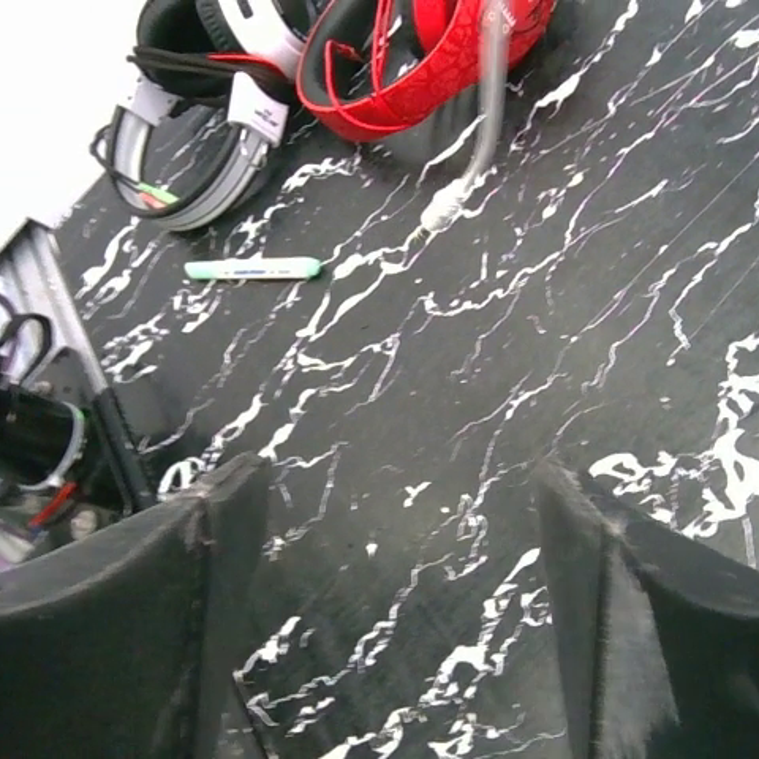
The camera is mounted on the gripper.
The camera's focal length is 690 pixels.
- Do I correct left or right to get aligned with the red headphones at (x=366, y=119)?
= left
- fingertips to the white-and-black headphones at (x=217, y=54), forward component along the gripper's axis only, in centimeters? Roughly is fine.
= 42
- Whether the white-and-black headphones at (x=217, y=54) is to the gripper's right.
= no
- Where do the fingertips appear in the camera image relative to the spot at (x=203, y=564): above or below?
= above
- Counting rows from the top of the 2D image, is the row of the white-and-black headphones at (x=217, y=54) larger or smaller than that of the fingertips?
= smaller
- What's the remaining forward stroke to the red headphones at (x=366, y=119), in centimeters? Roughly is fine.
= 31
